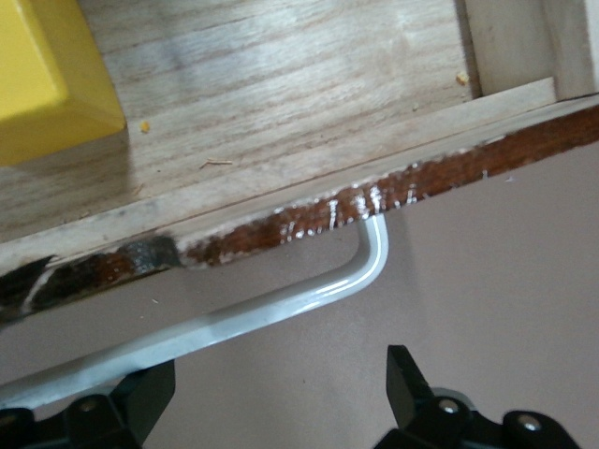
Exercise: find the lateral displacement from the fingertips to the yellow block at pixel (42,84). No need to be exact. Just about 55 mm to the left.
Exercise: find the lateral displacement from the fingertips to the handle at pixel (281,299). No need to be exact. Just about 3 mm to the right.
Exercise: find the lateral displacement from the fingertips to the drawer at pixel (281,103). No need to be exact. Just about 2 mm to the right.
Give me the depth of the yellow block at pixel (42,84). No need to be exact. 90 mm.
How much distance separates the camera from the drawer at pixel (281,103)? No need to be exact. Maybe 145 mm.
